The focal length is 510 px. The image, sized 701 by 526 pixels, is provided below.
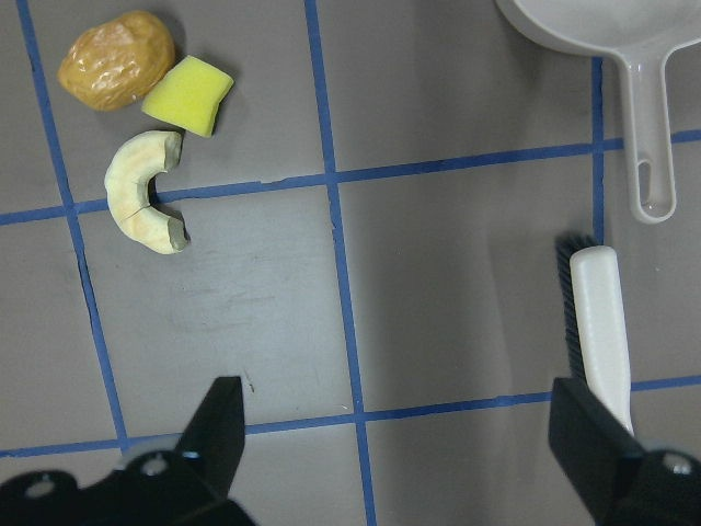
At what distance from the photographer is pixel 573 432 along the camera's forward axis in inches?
5.00

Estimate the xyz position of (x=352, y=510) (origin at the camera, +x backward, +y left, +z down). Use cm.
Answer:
(-53.3, 0.8, 26.0)

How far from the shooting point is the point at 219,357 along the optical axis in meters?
0.495

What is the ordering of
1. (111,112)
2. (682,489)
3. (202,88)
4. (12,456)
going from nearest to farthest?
(682,489)
(202,88)
(111,112)
(12,456)

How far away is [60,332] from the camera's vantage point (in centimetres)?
48.8

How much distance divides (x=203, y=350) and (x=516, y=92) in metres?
0.373

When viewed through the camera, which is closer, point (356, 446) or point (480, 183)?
point (480, 183)

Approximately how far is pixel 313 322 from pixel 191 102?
222mm

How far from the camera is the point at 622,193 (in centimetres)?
46.6

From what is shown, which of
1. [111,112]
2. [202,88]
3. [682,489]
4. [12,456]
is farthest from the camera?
[12,456]

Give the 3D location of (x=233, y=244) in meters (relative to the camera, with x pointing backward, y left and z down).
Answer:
(-0.472, 0.116, -0.015)

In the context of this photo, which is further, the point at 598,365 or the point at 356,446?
the point at 356,446

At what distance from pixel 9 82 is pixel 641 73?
51.5 centimetres

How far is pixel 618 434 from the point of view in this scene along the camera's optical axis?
11.1 centimetres

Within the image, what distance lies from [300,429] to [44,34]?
424 mm

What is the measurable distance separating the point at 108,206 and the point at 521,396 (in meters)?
0.423

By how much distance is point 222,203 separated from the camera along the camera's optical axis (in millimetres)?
464

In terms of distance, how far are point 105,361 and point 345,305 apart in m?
0.239

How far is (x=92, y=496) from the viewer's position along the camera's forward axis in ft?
0.294

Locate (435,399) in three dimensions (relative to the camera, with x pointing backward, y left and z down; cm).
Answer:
(-50.7, -7.5, 13.7)

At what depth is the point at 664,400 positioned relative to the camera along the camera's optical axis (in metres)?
0.511

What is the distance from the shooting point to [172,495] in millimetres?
88

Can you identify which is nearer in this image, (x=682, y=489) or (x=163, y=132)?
(x=682, y=489)
